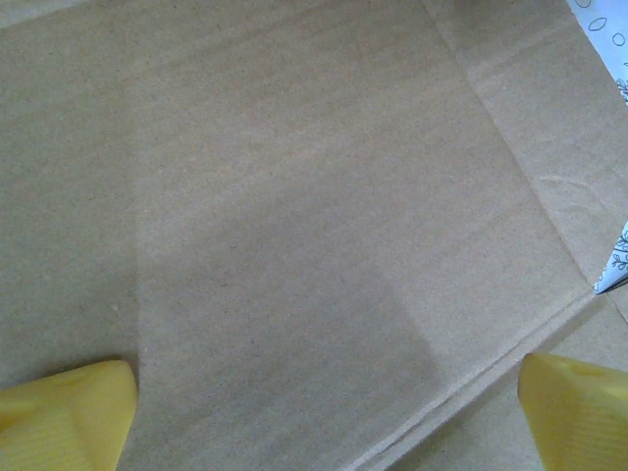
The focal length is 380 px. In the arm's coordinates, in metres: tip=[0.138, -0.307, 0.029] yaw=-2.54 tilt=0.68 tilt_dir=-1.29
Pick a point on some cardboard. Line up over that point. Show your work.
Cardboard: pixel (319, 211)
Where the gripper would land: (310, 366)
Offset right in the image ≈ 0.002 m
Offset up in the image ≈ 0.046 m
Image right, in the arm's axes = (cos(yaw), sin(yaw)) = (cos(-2.54), sin(-2.54)) = (-0.824, -0.566)
Image up, in the arm's axes = (-sin(yaw), cos(yaw)) = (0.566, -0.824)
Move = offset right × image right + offset up × image up = 0.002 × (-0.824, -0.566) + 0.046 × (0.566, -0.824) = (0.024, -0.039) m
Target = tip + move = (0.138, -0.307) + (0.024, -0.039) = (0.162, -0.346) m
Length of the move = √(0.024² + (-0.039)²) = 0.046 m
Lined up to begin with (within 0.02 m)? 0.046 ≥ 0.02, so no
